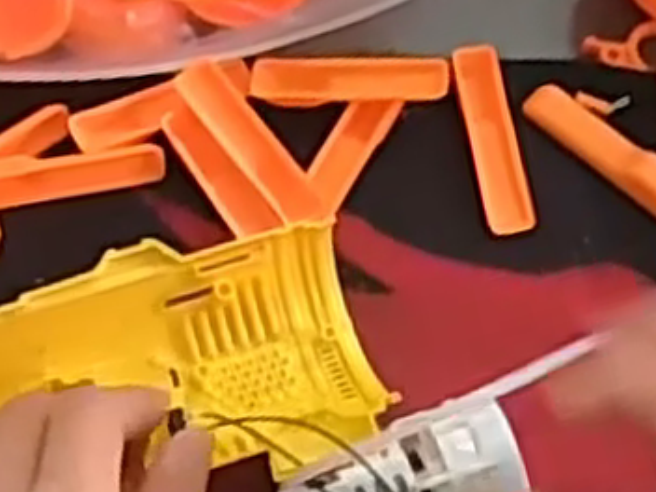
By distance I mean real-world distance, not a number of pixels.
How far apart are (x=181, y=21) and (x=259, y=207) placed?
6.6 cm

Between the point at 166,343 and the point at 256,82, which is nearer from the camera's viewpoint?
the point at 166,343

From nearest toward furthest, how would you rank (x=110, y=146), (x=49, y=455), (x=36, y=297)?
(x=49, y=455) → (x=36, y=297) → (x=110, y=146)

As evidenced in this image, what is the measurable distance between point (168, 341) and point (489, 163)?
0.388 ft

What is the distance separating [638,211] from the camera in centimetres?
42.6

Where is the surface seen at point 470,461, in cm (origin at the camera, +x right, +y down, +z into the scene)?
(3.7, 5.7, 35.0)

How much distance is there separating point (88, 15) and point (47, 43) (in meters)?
0.016

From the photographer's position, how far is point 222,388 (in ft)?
1.277

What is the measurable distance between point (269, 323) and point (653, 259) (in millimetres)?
124

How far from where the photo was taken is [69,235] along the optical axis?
40.5cm

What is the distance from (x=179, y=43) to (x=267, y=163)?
0.161 feet

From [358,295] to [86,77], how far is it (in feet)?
0.359

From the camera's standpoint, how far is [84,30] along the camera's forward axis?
405 mm

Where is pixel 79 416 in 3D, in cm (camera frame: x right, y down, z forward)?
(-6.1, 4.2, 32.0)

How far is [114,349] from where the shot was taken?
37.8cm

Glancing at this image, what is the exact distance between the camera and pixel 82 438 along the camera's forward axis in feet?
1.031

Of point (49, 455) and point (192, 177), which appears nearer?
point (49, 455)

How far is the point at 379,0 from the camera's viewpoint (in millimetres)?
417

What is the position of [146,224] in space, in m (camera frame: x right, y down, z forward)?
(-0.057, -0.007, 0.410)

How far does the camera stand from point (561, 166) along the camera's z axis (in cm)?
43.1

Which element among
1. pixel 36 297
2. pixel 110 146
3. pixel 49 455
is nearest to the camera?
pixel 49 455

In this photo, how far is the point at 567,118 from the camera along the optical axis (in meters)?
0.431

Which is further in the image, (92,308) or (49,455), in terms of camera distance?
(92,308)
